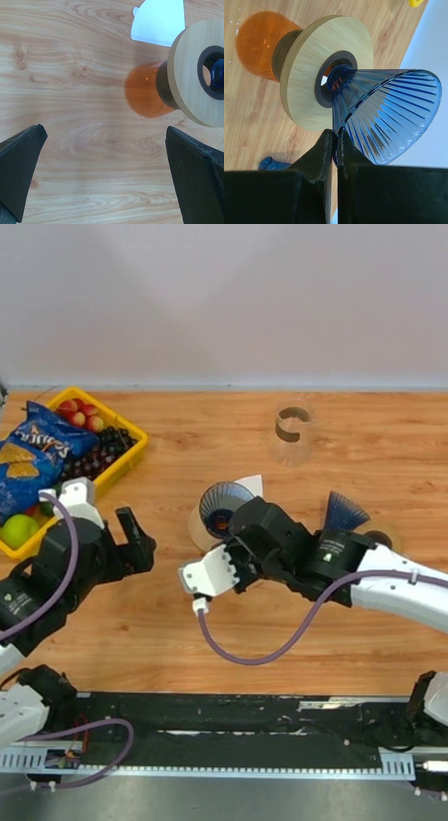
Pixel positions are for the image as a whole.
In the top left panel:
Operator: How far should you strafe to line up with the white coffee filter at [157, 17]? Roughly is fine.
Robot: Right by 4 inches.
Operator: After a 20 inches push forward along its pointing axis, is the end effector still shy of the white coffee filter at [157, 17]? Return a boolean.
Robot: False
